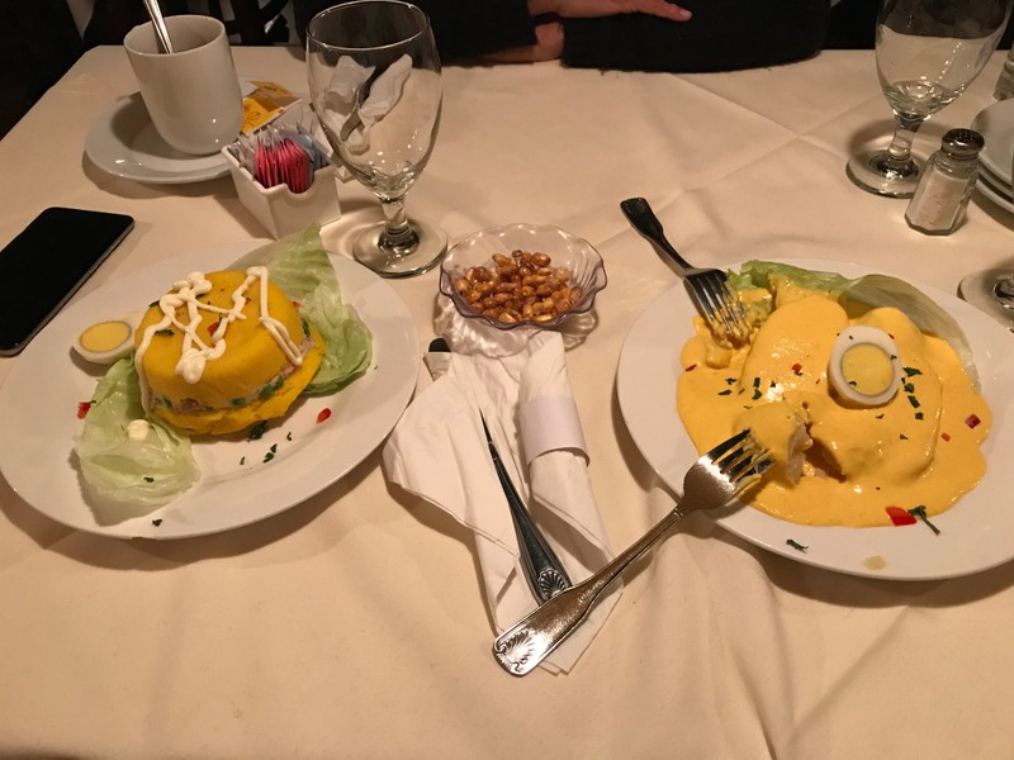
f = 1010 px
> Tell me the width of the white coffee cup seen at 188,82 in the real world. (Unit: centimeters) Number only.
7.6
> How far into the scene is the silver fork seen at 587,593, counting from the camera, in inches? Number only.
21.3
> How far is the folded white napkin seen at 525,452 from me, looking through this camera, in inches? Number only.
23.7
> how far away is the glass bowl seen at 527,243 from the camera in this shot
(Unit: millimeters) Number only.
746
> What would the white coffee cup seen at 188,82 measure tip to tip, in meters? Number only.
0.114
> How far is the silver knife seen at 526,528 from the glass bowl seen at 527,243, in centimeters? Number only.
25.3
